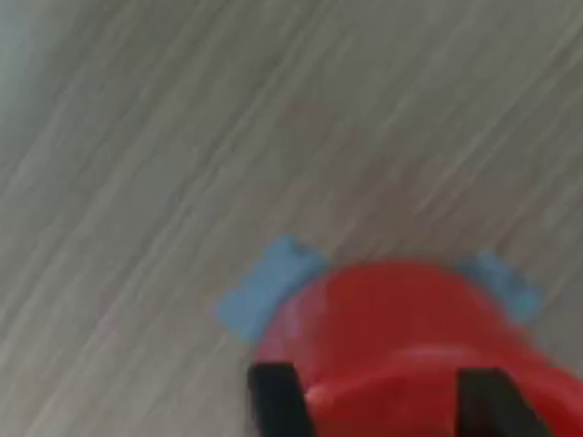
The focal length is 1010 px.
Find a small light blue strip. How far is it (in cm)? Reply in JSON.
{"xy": [291, 265], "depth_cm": 28.8}
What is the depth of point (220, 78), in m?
0.28
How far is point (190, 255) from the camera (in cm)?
28.9
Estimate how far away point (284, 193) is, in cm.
28.4
